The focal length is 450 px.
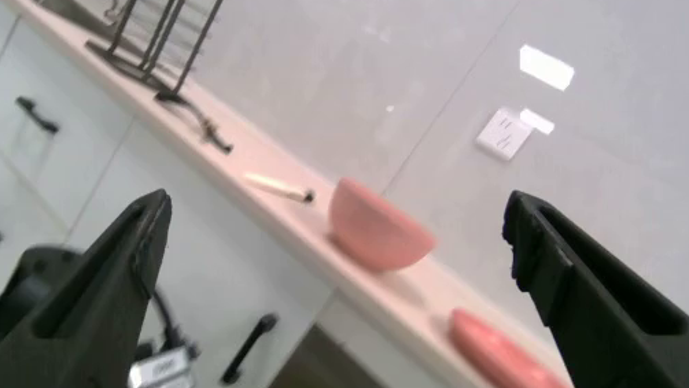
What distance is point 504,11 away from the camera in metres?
1.057

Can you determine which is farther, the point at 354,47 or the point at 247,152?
the point at 354,47

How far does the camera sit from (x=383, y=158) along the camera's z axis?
1117mm

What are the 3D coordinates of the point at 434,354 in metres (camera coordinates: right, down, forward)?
(0.082, 0.151, 0.418)

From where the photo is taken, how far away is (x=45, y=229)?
667mm

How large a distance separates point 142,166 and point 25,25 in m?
0.402

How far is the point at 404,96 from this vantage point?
1.120 metres

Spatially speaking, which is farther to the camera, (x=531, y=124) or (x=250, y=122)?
(x=250, y=122)

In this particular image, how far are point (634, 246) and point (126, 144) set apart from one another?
0.934m

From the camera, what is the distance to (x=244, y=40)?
4.343 ft

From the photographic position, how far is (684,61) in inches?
36.25

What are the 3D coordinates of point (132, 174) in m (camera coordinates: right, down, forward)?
(-0.298, -0.026, 0.606)

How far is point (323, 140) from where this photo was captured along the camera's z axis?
118.4 centimetres

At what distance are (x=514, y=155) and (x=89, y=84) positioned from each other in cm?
83.5

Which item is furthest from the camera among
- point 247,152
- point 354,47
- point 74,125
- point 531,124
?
point 354,47

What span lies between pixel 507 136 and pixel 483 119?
6.4 cm

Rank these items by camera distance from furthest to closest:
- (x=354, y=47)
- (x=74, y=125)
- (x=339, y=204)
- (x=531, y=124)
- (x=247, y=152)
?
1. (x=354, y=47)
2. (x=531, y=124)
3. (x=247, y=152)
4. (x=74, y=125)
5. (x=339, y=204)

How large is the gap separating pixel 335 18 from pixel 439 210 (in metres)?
0.587

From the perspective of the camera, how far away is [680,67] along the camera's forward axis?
0.922 m

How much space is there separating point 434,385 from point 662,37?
2.911 ft

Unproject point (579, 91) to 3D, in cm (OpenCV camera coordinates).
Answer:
(48.5, -21.2, 98.1)

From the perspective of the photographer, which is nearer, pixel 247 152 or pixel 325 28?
pixel 247 152

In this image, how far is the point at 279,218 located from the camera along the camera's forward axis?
494 millimetres
